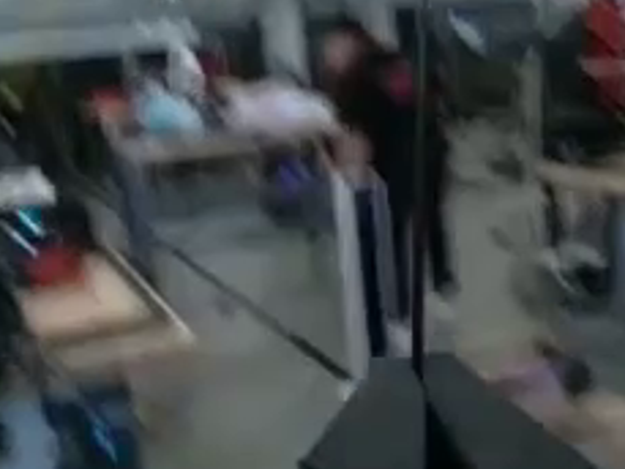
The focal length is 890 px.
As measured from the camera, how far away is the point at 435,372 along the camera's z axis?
100 millimetres

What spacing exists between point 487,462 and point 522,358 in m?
2.670

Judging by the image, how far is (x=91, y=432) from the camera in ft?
7.715

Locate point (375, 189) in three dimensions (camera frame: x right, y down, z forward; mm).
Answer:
(238, -166, 3278)

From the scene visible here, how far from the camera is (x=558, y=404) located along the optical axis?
8.264ft

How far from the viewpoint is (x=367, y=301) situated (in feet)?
11.100

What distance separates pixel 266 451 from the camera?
10.364ft

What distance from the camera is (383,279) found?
132.42 inches

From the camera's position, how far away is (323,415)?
337.4 cm

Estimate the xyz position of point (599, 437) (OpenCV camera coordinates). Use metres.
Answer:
(0.803, 0.568, 2.419)

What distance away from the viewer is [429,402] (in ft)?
0.296
